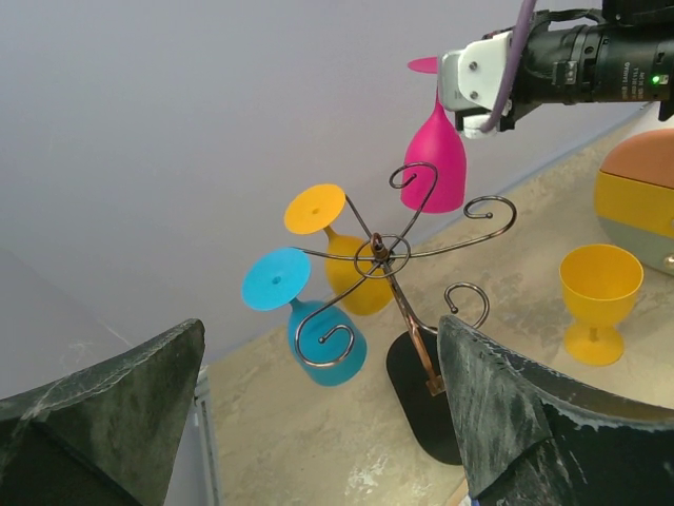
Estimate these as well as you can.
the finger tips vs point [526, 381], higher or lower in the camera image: Higher.
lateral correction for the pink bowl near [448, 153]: Right 129 mm.
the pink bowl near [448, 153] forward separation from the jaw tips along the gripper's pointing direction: 312 mm.
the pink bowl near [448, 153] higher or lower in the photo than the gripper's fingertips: Higher.
